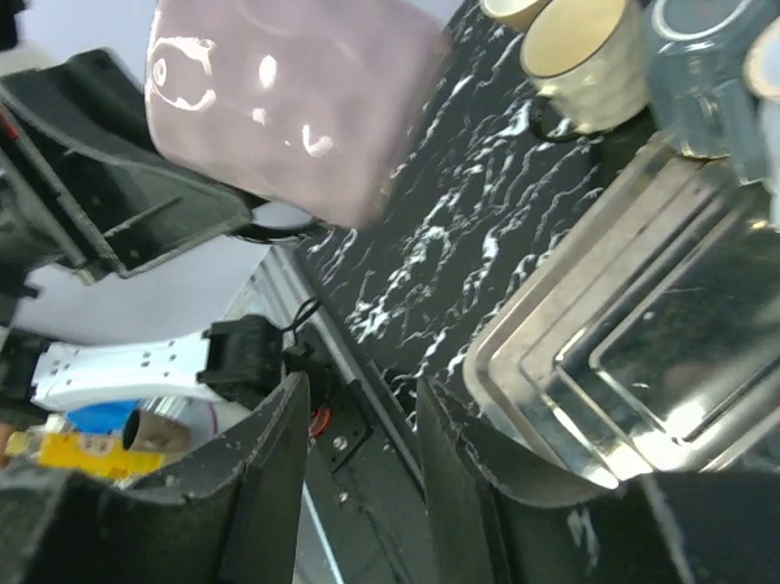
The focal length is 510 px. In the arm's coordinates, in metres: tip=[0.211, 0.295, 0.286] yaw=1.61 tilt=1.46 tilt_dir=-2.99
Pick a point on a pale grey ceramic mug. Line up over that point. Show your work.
Pale grey ceramic mug: at (289, 100)
Spot straight below the gripper: (674, 505)
Offset right in the image ≈ 0.010 m (measured in the arm's xy plane; from this camera angle, the point appears left of the landing spot)
Offset up in the image ≈ 0.081 m
Image right, in the arm's axes = (cos(yaw), sin(yaw)) = (cos(1.61), sin(1.61)) = (-0.039, 0.999)
Image up, in the arm's axes = (-sin(yaw), cos(yaw)) = (-0.999, -0.039)
Move = offset right × image right + offset up × image up = 0.010 × (-0.039, 0.999) + 0.081 × (-0.999, -0.039) = (-0.081, 0.007) m
Target = tip + move = (0.211, 0.295) + (-0.081, 0.007) = (0.130, 0.302) m
Length of the move = √((-0.081)² + 0.007²) = 0.081 m
Lined up to begin with (within 0.02 m)? 0.081 ≥ 0.02, so no
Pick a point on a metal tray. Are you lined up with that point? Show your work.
Metal tray: at (628, 363)
Spot straight below the gripper: (674, 505)
Offset right in the image ≈ -0.002 m
Offset up in the image ≈ 0.097 m
Image right, in the arm's axes = (cos(yaw), sin(yaw)) = (cos(1.61), sin(1.61)) = (-0.039, 0.999)
Image up, in the arm's axes = (-sin(yaw), cos(yaw)) = (-0.999, -0.039)
Move = offset right × image right + offset up × image up = -0.002 × (-0.039, 0.999) + 0.097 × (-0.999, -0.039) = (-0.097, -0.006) m
Target = tip + move = (0.211, 0.295) + (-0.097, -0.006) = (0.114, 0.289) m
Length of the move = √((-0.097)² + (-0.006)²) = 0.097 m
Lined up (within 0.02 m)? 0.097 ≥ 0.02, so no
